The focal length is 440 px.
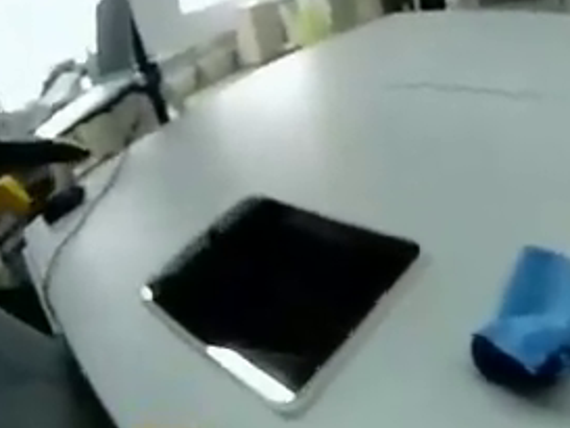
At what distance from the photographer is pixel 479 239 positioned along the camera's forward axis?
1.023 ft

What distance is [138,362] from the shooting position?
34.0 centimetres

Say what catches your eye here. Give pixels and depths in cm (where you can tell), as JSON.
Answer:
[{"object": "cloth", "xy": [550, 322], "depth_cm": 18.5}, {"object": "mirror", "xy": [280, 289]}]

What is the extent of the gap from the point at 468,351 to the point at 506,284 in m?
0.058

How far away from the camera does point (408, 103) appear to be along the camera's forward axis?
58.6 cm

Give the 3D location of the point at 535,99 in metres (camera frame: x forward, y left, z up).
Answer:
(0.490, -0.312, 0.157)

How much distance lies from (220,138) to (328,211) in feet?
1.153

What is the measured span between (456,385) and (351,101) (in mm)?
514

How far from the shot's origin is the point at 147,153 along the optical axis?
2.653ft

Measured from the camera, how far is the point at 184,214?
0.523m

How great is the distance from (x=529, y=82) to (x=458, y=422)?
1.712 feet

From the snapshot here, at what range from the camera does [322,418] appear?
238 mm

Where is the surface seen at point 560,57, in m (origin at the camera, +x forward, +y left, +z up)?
(0.600, -0.437, 0.278)

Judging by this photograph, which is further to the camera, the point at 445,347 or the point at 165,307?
the point at 165,307

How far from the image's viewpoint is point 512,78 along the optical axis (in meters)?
0.568

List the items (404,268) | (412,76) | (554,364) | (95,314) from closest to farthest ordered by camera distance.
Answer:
(554,364) < (404,268) < (95,314) < (412,76)

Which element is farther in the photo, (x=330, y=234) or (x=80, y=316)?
(x=80, y=316)

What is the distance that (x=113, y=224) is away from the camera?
0.589m
